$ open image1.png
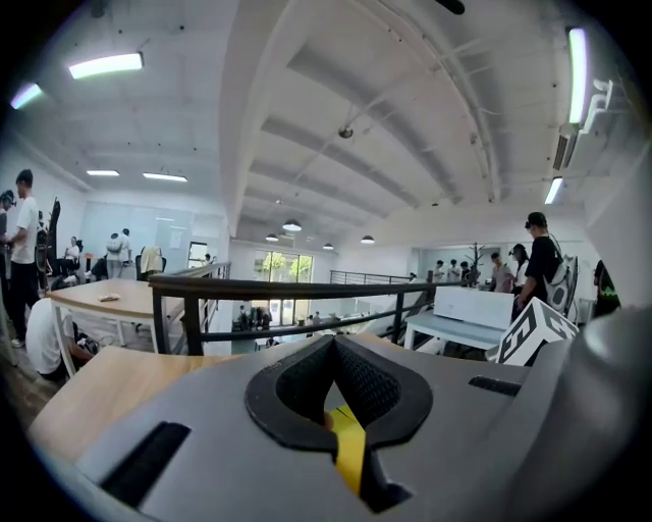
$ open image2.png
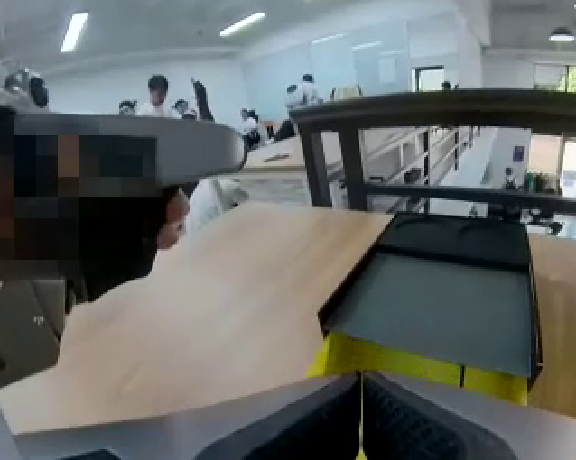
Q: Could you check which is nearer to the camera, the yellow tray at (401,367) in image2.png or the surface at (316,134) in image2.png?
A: the yellow tray at (401,367) in image2.png
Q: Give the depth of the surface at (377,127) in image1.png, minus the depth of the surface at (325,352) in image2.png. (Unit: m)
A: 1.79 m
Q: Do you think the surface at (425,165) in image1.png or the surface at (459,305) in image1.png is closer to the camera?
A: the surface at (459,305) in image1.png
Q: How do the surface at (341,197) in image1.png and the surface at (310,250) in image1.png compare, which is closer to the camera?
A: the surface at (341,197) in image1.png
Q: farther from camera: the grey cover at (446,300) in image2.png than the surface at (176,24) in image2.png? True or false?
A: false
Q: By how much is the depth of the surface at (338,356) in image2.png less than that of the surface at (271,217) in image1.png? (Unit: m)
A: 5.90 m
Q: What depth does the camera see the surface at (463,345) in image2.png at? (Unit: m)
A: around 0.18 m
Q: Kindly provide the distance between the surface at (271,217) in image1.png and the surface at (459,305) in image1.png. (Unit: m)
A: around 6.60 m
